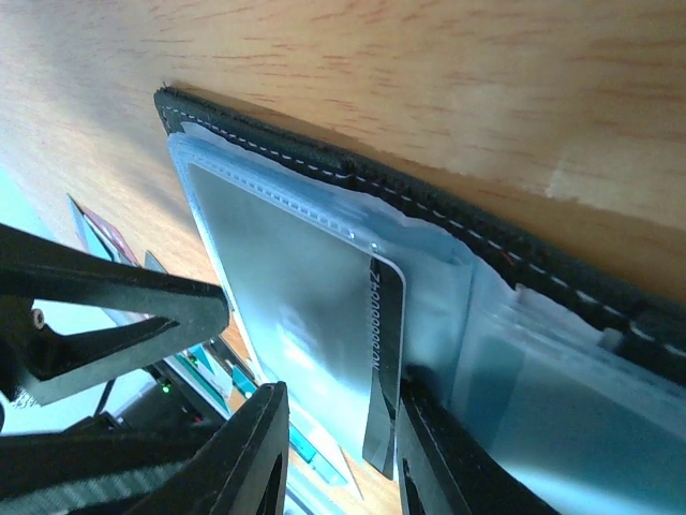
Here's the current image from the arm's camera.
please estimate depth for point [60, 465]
About 0.072 meters from the camera.

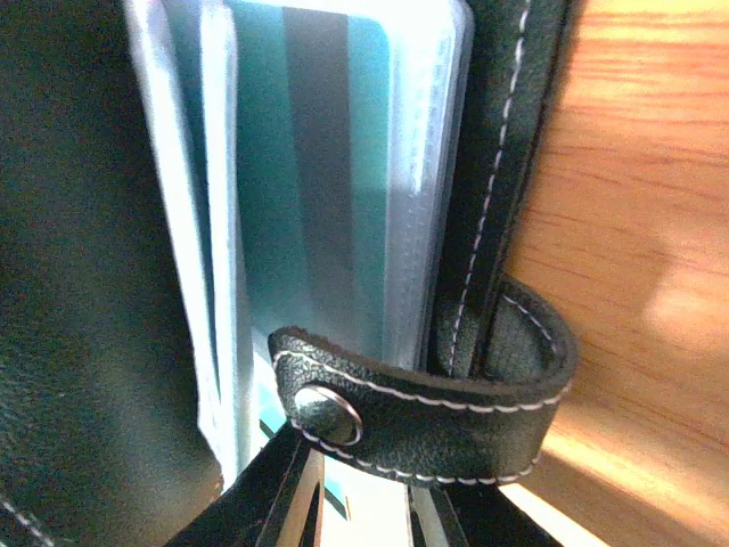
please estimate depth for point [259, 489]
About 0.061 meters from the camera.

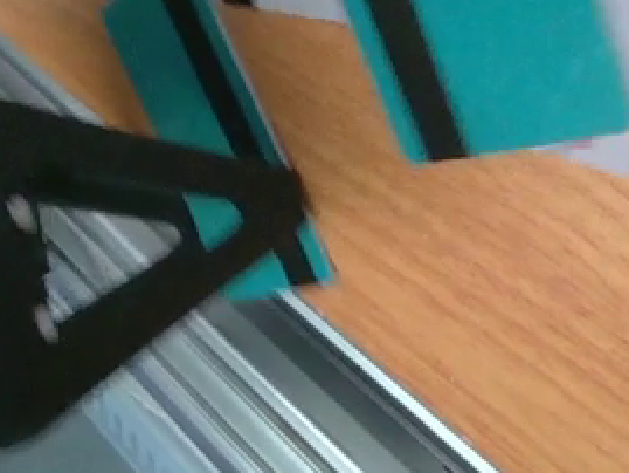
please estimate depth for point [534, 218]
About 0.157 meters from the camera.

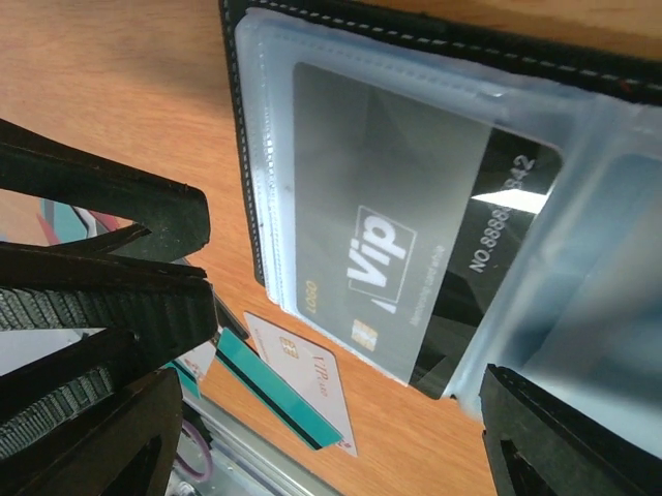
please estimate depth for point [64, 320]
About 0.066 meters from the camera.

